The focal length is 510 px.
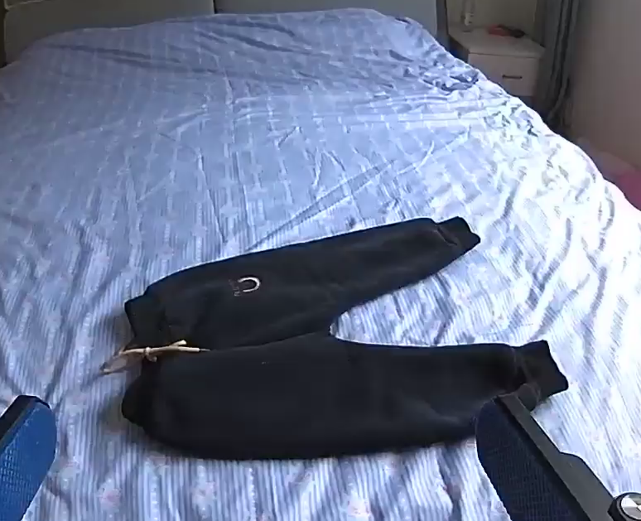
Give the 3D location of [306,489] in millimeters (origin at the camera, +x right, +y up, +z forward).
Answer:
(-10, -233, 483)

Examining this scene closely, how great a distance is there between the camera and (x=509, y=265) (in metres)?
0.758

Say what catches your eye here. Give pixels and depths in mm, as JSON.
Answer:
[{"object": "blue bed cover", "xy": [238, 156], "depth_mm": 992}, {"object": "nightstand", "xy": [504, 52], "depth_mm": 2069}]

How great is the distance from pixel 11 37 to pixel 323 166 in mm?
1653

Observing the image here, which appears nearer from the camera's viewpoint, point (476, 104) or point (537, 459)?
point (537, 459)

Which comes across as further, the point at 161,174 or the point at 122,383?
the point at 161,174

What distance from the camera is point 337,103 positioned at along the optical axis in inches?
48.20

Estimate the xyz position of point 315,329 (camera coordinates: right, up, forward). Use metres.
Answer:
(-0.005, -0.086, 0.637)

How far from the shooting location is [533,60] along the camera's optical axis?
2.100m

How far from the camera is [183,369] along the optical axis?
537 millimetres

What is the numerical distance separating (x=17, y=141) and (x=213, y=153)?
1.797 feet

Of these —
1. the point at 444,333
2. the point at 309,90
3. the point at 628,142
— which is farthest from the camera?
the point at 628,142

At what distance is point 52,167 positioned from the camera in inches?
37.88

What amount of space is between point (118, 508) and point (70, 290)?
353mm

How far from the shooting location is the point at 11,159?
998mm

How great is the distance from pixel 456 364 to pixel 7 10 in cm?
217.6

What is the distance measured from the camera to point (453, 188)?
93.0 centimetres

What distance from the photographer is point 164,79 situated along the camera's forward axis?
1345 mm
